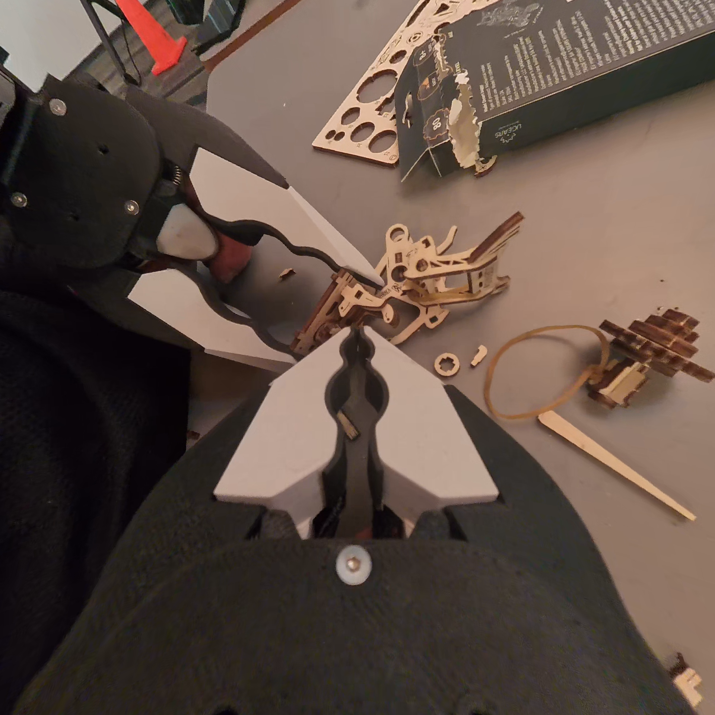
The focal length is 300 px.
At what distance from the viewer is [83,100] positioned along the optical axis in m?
0.120

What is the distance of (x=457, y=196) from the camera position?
18.2 centimetres

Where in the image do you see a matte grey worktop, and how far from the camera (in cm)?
(580,247), 14.5 cm

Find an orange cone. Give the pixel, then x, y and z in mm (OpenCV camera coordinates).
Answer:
(152,37), at (-1599, -2503, 2343)

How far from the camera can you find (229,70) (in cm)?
37.3

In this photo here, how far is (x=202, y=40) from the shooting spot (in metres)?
0.417

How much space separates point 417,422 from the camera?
0.268 ft

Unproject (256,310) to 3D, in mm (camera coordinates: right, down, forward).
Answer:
(-74, -35, 220)

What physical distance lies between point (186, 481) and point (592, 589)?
8.0 cm

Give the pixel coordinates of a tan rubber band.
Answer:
(542, 371)

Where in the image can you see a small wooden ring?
(447, 365)

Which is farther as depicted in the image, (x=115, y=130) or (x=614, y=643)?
(x=115, y=130)

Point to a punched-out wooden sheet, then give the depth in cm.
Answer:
(364, 123), 23.3 cm

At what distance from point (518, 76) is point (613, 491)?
0.665 feet

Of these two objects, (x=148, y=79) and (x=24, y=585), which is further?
(x=148, y=79)

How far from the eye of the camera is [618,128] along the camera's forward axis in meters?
0.156

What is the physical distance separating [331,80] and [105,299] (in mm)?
282

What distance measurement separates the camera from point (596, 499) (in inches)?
4.47

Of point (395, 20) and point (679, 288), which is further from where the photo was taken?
point (395, 20)

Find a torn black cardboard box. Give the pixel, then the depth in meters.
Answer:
(572, 77), 0.146 meters

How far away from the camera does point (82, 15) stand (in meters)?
3.067

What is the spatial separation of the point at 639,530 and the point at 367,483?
0.104 metres

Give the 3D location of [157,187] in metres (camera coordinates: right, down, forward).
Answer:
(-0.087, -0.074, 0.131)
